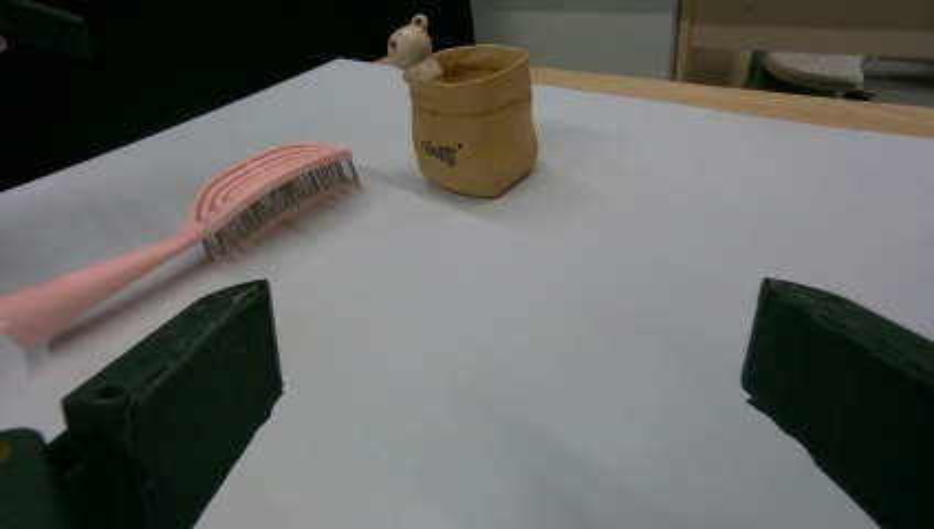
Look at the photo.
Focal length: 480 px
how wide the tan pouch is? 7.5 cm
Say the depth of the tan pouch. 27.9 cm
